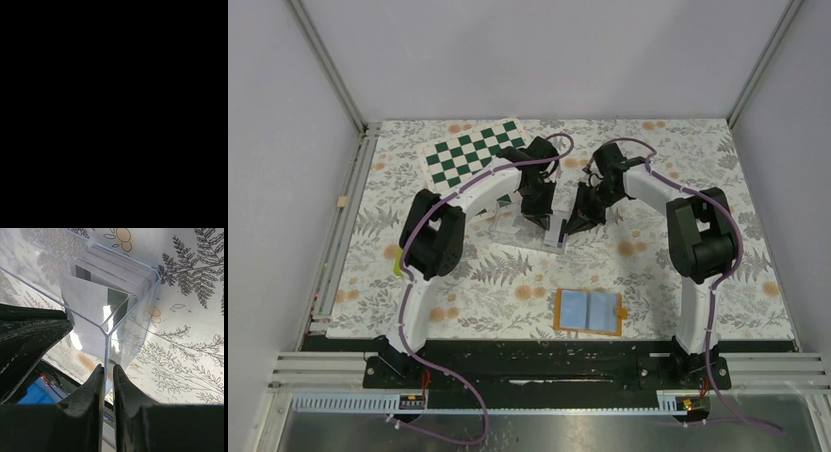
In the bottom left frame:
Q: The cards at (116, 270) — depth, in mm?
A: 133
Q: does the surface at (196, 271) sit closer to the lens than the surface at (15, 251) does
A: yes
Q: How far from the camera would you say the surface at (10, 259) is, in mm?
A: 247
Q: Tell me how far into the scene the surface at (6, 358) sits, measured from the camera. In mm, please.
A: 132
